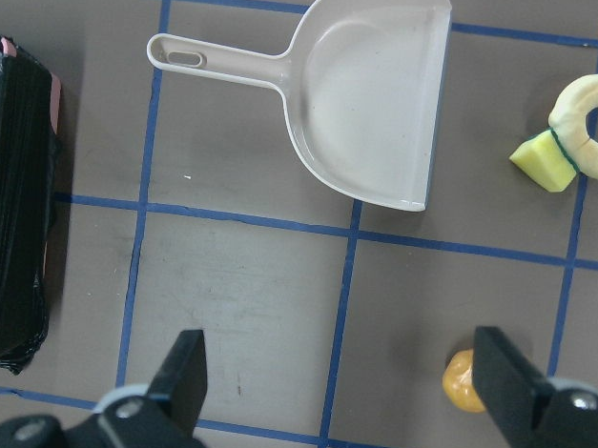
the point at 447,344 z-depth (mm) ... 493
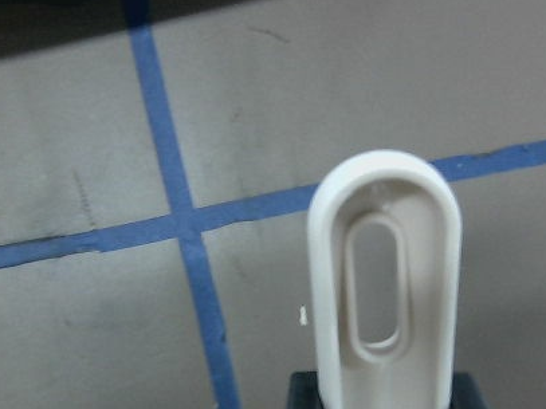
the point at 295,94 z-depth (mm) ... 264
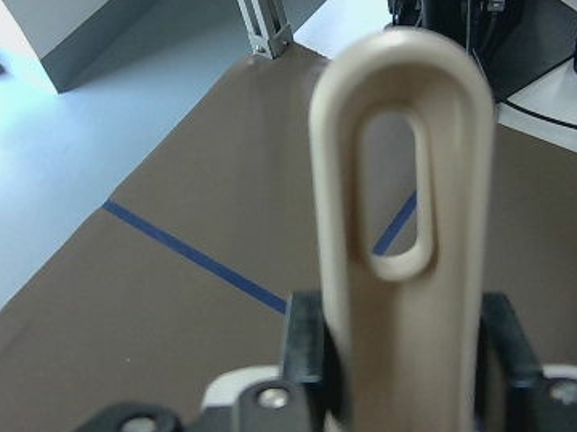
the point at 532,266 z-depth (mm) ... 548
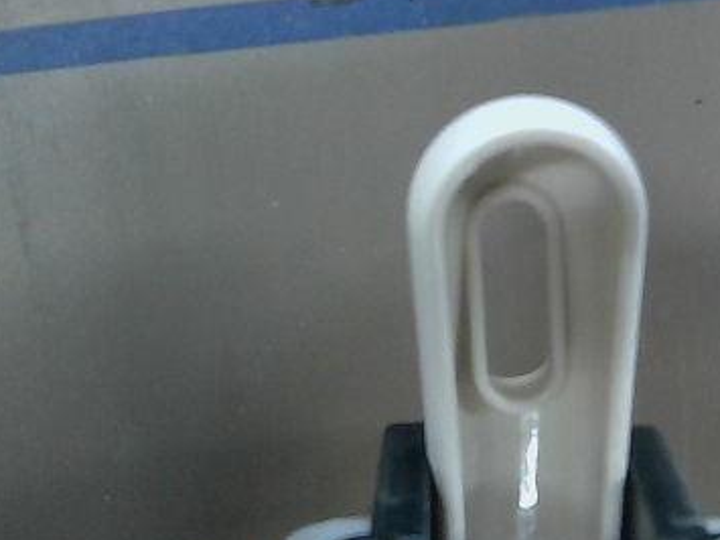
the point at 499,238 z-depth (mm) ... 219
